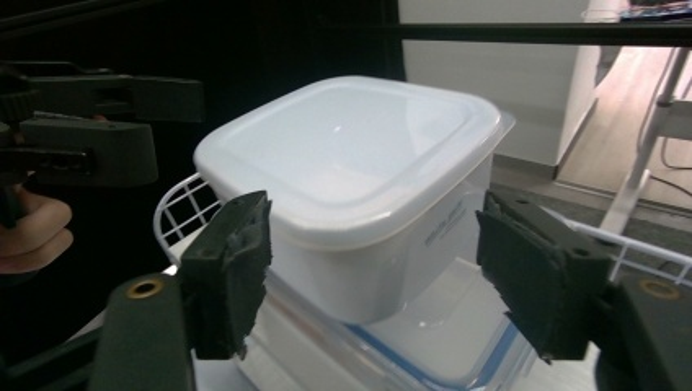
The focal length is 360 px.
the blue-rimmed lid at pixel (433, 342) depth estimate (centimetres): 14.5
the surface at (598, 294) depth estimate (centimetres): 7.0
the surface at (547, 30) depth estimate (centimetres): 80.5
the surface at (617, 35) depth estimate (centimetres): 74.8
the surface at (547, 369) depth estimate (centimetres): 37.1
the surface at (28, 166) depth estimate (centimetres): 12.6
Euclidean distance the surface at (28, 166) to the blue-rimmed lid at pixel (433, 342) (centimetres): 16.7
